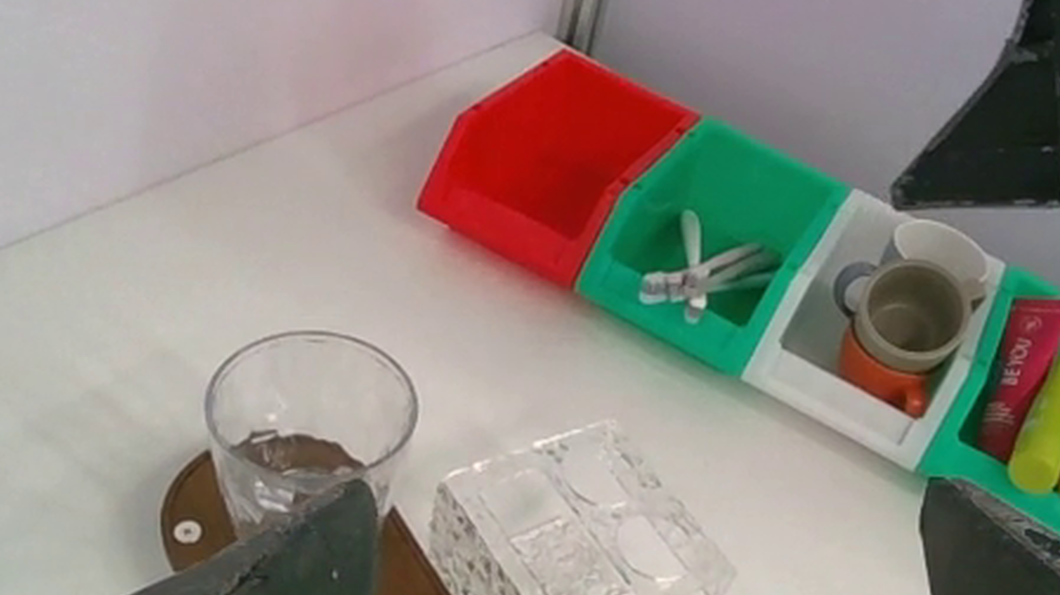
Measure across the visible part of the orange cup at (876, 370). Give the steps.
True span ≈ 6.6 cm
Opposite edges: (841, 347), (929, 406)
Span in pixels = sqrt((929 - 841)^2 + (406 - 347)^2) = 106 px
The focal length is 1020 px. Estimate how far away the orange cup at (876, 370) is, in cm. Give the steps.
Distance from the camera = focal length * true span / span in pixels = 1020 * 6.6 / 106 = 63.5 cm
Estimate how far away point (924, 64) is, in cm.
83.5
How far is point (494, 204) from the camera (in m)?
0.663
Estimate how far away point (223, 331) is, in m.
0.582
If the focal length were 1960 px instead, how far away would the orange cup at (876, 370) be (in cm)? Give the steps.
Distance from the camera = focal length * true span / span in pixels = 1960 * 6.6 / 106 = 122.0 cm
